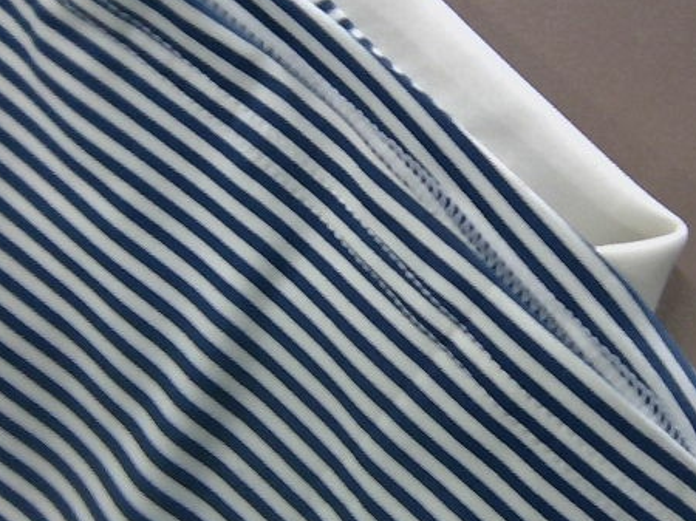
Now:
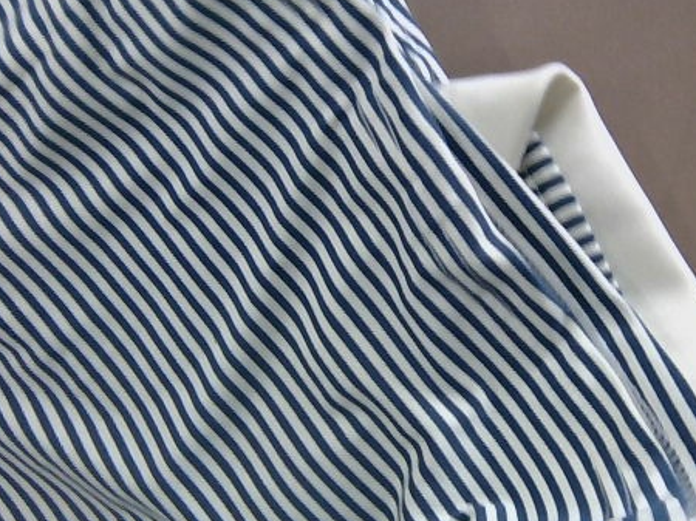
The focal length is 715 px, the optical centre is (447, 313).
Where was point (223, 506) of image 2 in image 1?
out of view
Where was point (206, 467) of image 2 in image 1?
out of view
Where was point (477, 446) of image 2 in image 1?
out of view
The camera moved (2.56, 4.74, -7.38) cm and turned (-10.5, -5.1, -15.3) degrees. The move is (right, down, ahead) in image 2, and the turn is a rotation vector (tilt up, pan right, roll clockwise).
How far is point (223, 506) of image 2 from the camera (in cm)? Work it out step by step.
In image 1: out of view, so can't triangulate
Depth by eye: about 24.9 cm
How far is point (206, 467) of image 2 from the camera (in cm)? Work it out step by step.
In image 1: out of view, so can't triangulate
Depth by eye: about 25.0 cm
